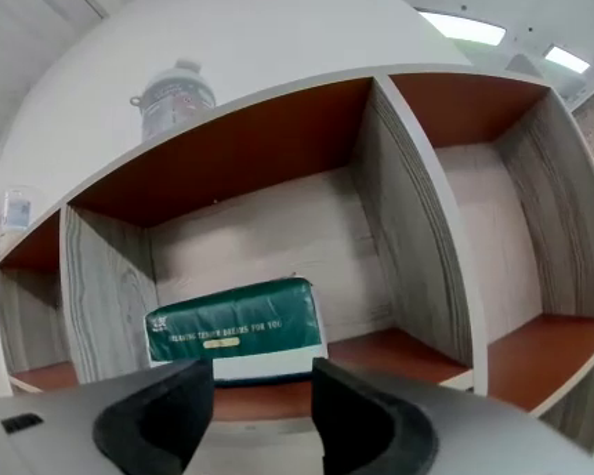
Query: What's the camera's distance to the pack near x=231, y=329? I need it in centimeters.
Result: 14.6 cm
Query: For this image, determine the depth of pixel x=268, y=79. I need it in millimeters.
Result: 309 mm
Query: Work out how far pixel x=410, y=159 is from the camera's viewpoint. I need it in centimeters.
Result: 13.2 cm
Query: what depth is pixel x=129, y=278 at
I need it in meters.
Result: 0.203 m
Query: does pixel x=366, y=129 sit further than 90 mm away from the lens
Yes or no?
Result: yes
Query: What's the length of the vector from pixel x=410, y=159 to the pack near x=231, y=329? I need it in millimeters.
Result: 176 mm
